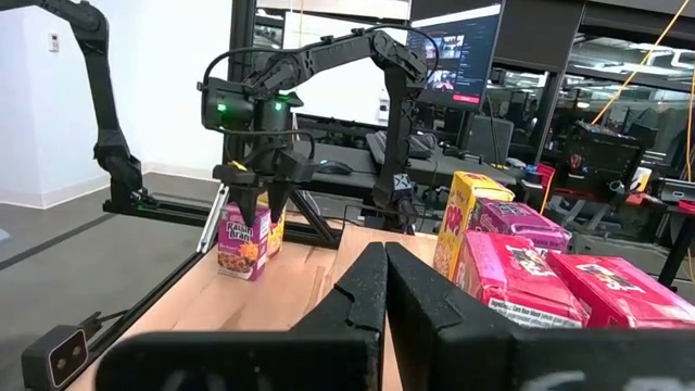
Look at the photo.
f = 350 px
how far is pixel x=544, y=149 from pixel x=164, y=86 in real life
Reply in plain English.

Straight line: 382cm.

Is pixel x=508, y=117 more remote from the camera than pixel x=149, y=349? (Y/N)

Y

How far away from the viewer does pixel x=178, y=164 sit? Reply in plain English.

361cm from the camera.

